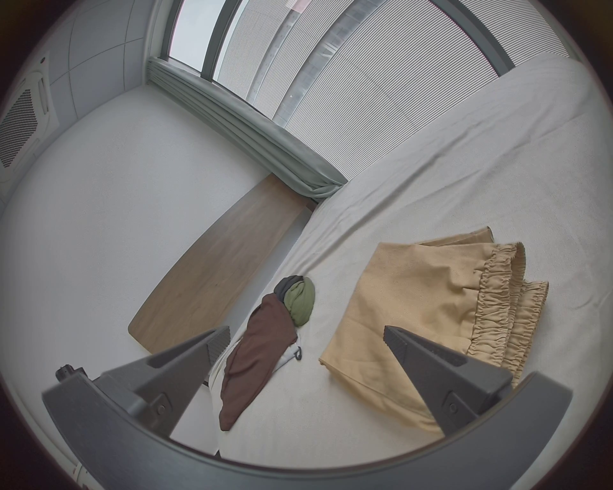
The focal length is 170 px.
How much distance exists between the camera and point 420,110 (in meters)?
0.666

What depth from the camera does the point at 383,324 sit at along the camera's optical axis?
0.181 meters

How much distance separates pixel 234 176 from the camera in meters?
1.134

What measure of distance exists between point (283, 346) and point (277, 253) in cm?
75.0

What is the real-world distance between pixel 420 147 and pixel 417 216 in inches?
17.50

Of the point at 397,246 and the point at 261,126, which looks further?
the point at 261,126

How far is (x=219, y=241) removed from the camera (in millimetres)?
915

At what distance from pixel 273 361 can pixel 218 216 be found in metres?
0.922

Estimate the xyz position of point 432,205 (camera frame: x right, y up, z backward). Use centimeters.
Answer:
(26.4, 8.2, -28.8)

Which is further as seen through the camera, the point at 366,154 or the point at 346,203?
the point at 366,154

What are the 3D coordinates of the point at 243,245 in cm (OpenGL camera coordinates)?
(-38.4, 0.0, -97.5)

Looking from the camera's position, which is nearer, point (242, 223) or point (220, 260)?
point (220, 260)

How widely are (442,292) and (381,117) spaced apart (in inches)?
43.57

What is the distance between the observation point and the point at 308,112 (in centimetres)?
95.2

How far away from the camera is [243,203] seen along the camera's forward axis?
1.071 metres

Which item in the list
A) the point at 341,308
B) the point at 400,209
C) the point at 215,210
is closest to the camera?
the point at 341,308

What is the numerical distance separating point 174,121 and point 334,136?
141.4cm

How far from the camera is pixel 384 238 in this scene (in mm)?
362

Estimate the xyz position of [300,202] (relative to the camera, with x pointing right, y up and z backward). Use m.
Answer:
(-0.043, 0.338, -1.291)

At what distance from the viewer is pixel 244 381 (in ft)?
1.178

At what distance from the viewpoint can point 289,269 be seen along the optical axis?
0.792 meters

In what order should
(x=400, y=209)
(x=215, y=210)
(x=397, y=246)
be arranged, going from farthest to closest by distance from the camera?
(x=215, y=210), (x=400, y=209), (x=397, y=246)

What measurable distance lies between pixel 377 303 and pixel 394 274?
55 millimetres
